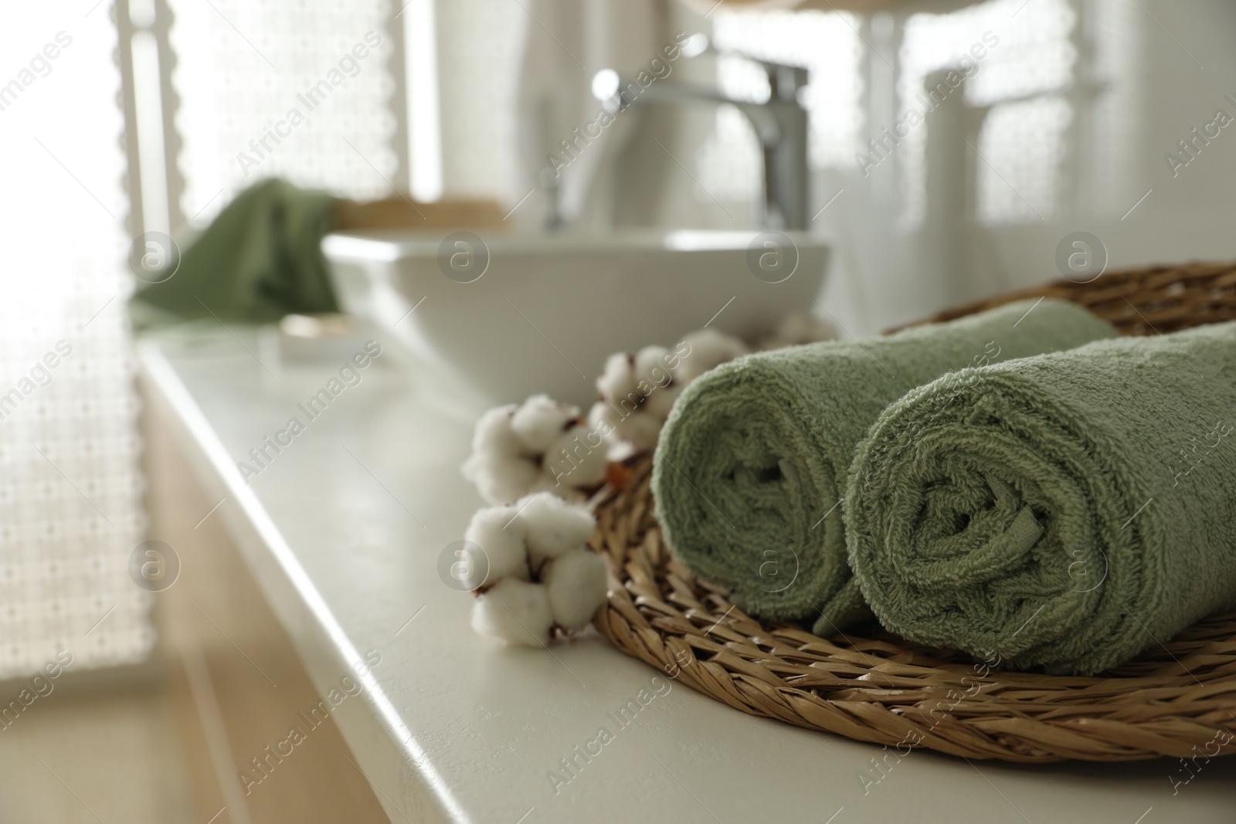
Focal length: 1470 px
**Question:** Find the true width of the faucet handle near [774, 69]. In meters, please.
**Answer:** About 0.03 meters.

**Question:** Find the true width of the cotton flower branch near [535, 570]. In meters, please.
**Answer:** About 0.06 meters.

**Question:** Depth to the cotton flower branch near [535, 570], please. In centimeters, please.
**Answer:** About 73 centimeters.

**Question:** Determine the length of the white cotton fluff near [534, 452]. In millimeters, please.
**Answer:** About 79 millimeters.

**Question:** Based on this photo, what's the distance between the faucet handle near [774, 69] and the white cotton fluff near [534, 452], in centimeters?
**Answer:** About 52 centimeters.

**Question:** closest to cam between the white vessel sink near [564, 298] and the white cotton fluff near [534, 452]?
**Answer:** The white cotton fluff.

